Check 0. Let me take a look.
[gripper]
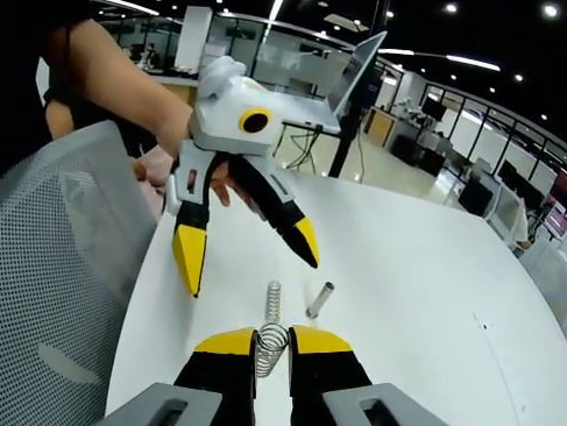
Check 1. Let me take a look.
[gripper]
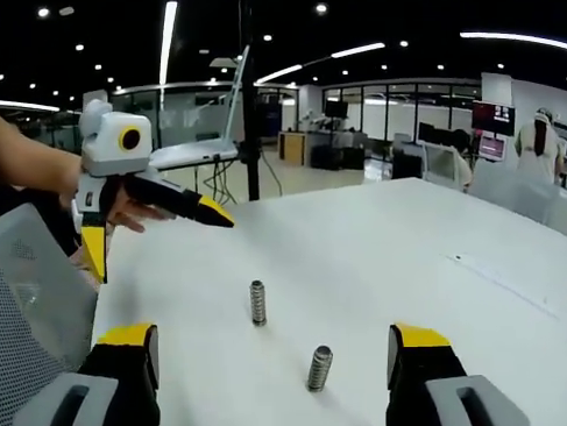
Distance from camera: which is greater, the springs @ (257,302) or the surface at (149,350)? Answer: the springs @ (257,302)
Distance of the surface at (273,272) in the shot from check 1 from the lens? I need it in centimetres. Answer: 37.2 centimetres
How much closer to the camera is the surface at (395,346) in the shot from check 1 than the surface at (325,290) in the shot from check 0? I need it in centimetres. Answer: 13.6 centimetres
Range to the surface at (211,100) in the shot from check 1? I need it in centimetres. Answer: 509.5 centimetres
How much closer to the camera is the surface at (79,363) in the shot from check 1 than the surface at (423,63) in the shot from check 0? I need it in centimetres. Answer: 451.3 centimetres
